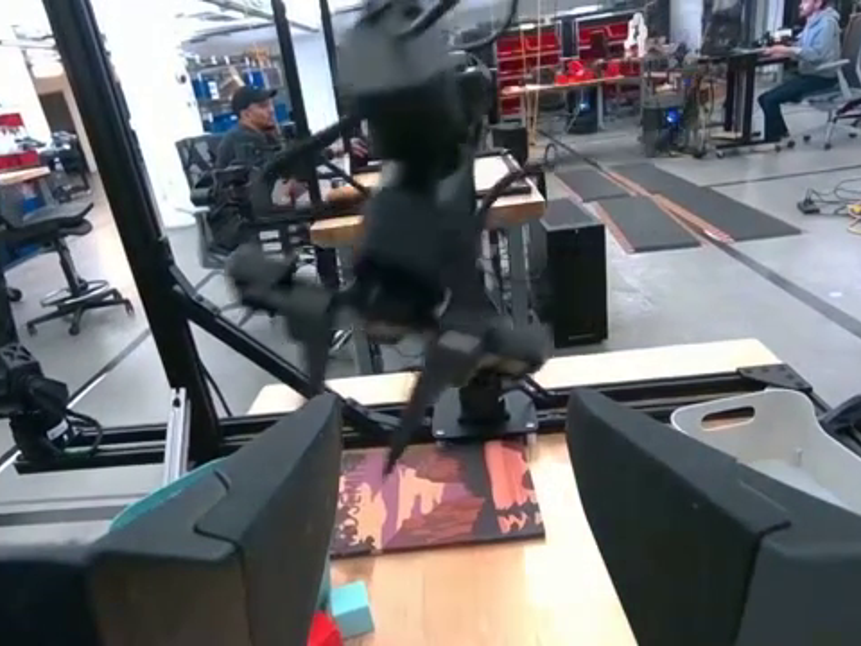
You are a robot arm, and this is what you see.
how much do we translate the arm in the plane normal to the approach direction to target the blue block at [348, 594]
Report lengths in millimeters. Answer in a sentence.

To face the blue block at [348, 594] head-on, the hand should translate 62 mm left and 333 mm down.

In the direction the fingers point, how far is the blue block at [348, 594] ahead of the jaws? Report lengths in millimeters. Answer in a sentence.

Along the tool axis, the blue block at [348, 594] sits beyond the tool tip by 277 mm.

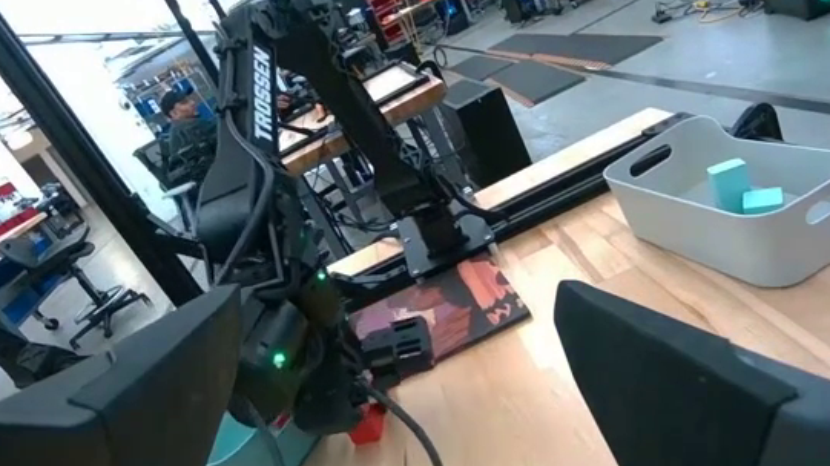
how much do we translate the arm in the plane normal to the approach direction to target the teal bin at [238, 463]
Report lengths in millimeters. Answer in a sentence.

To face the teal bin at [238, 463] head-on, the hand should translate 125 mm left and 320 mm down.

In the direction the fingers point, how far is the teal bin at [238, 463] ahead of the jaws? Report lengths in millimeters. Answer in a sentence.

Along the tool axis, the teal bin at [238, 463] sits beyond the tool tip by 250 mm.

